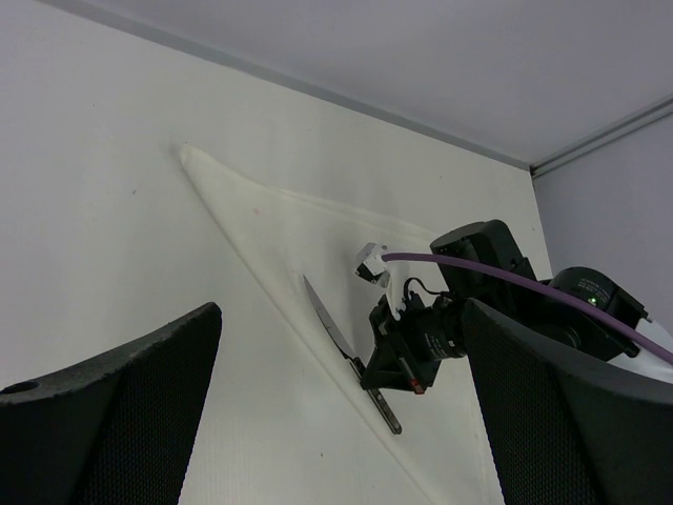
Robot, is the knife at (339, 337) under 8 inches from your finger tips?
Nope
